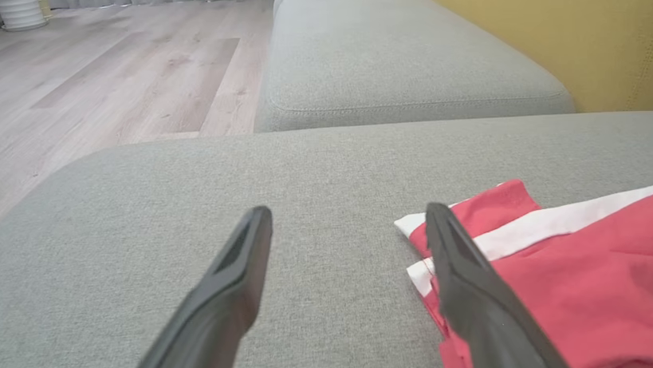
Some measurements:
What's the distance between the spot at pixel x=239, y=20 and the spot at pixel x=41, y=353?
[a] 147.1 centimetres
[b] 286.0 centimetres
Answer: b
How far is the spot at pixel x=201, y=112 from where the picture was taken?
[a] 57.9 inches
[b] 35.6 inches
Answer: a
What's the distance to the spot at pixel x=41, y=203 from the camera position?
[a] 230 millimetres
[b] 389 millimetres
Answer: b
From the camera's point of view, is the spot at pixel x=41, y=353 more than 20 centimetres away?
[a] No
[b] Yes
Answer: b
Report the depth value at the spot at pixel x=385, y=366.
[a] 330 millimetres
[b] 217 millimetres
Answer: b
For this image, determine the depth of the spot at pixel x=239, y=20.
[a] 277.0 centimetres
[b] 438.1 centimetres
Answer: a
